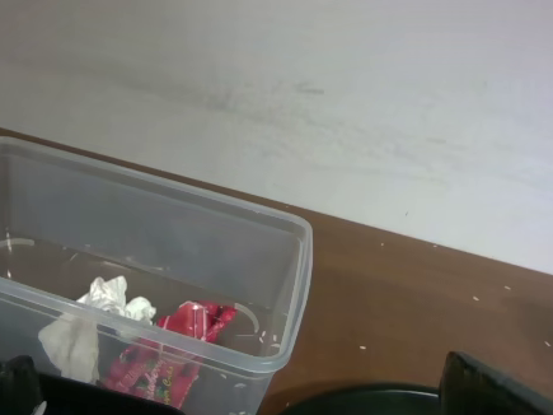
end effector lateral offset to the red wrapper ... 5.4 centimeters left
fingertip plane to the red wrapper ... 10.3 centimeters
